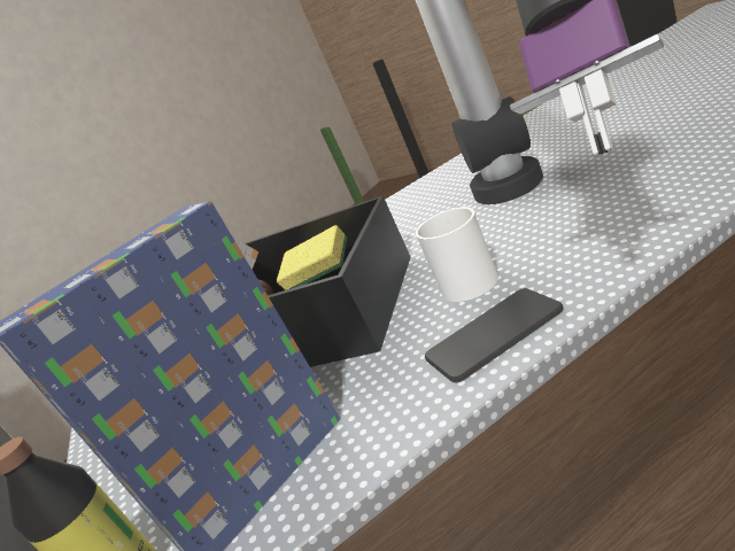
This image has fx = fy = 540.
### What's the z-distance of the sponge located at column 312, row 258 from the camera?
835 millimeters

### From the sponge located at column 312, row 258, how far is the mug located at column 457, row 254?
242 millimeters

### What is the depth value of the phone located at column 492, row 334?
626 millimeters

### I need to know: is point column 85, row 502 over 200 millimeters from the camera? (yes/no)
yes

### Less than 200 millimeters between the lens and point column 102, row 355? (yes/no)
no

